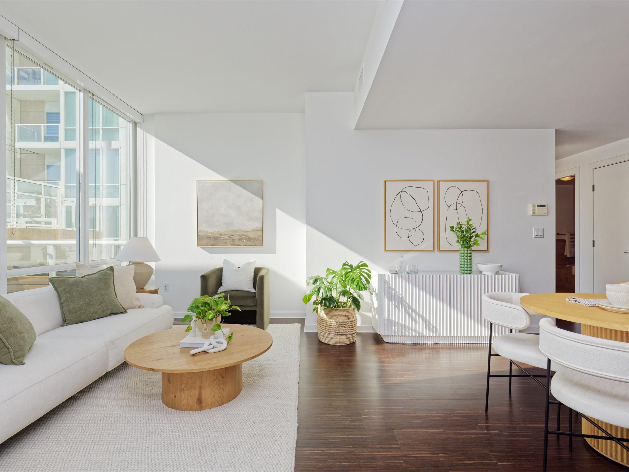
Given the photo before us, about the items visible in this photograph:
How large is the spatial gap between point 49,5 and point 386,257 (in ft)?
13.1

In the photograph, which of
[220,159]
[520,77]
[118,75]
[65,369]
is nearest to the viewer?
[65,369]

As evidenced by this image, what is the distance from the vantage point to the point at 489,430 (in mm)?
2188

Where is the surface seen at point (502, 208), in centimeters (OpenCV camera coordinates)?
(231, -34, 441)

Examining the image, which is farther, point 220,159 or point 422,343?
point 220,159

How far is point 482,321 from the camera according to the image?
3.94 m

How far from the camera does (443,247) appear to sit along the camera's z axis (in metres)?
4.38

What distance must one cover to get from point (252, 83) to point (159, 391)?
3288 millimetres

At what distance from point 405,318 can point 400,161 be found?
6.20 feet

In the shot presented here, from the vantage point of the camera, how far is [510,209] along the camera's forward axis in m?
4.41

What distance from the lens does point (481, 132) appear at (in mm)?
4376

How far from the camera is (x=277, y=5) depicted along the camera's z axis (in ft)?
8.74

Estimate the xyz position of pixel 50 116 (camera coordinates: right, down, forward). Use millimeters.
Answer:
(-2722, -1229, 3507)

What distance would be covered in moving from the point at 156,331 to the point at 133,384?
2.50 ft

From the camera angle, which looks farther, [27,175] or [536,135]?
[536,135]

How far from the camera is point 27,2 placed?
8.69 feet

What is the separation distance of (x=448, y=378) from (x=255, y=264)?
9.68 feet

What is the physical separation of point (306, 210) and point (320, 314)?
1252 mm

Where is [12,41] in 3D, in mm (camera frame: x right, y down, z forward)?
(-2677, -1726, 3004)

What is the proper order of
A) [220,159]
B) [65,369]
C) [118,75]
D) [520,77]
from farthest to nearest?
1. [220,159]
2. [118,75]
3. [520,77]
4. [65,369]

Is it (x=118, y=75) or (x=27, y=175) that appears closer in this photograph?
(x=27, y=175)

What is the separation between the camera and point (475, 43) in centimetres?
230

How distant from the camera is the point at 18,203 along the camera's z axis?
311 centimetres
